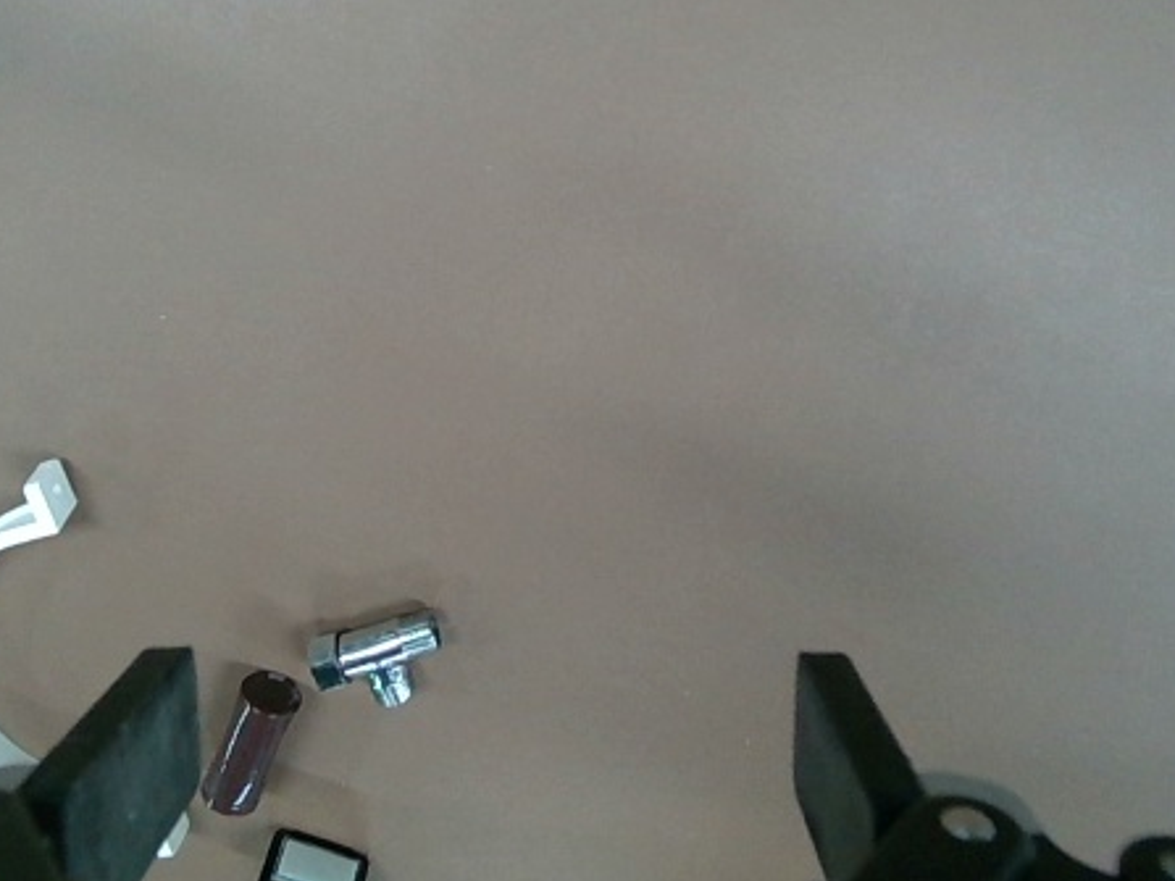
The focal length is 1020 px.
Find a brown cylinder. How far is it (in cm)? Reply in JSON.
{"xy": [269, 700], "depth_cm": 46.8}
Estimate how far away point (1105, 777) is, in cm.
51.2
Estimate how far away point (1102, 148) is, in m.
0.429
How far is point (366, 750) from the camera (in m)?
0.496
